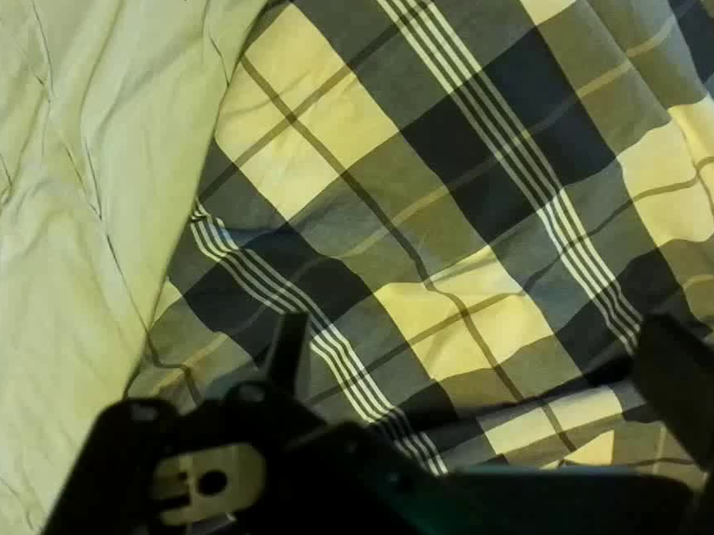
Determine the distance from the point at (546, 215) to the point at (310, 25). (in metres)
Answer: 0.305 metres.
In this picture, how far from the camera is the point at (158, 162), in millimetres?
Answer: 658 millimetres.
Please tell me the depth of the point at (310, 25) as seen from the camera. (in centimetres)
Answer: 57.2 centimetres.
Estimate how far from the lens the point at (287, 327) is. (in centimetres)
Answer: 14.4 centimetres.
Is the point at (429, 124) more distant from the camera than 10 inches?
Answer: Yes.
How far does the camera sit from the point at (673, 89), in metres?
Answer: 0.593 metres.
